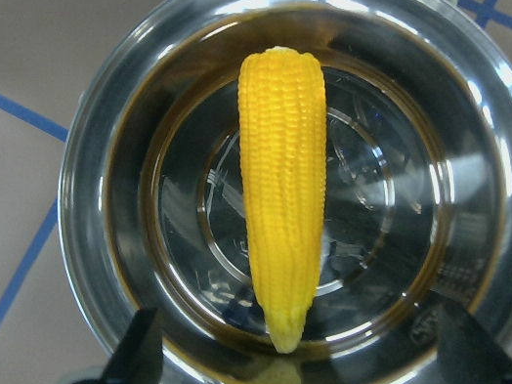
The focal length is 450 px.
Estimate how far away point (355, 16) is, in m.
0.24
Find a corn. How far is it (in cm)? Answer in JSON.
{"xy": [282, 107], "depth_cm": 26.2}
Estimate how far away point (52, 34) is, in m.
0.37
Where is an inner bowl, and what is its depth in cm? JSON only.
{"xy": [439, 195], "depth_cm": 27.9}
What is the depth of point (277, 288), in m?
0.26
